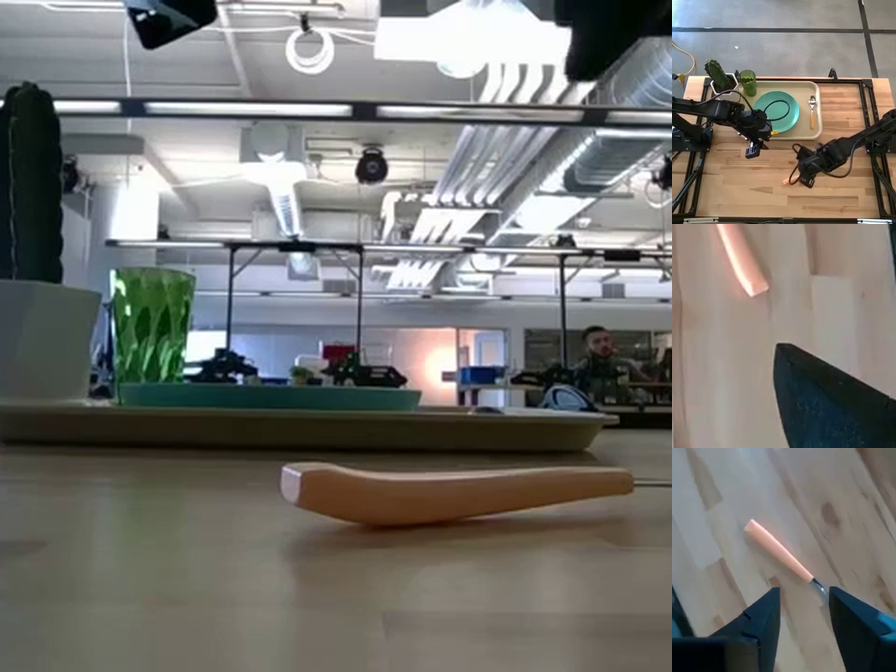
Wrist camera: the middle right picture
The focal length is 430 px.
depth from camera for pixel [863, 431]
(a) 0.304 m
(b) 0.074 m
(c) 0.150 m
b
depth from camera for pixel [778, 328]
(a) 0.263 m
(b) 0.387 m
b
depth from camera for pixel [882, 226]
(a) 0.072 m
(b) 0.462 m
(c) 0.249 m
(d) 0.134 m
b
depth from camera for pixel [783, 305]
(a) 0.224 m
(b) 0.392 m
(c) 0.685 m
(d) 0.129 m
b
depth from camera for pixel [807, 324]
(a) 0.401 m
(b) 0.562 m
a
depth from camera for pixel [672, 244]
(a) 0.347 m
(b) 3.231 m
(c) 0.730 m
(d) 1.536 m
a
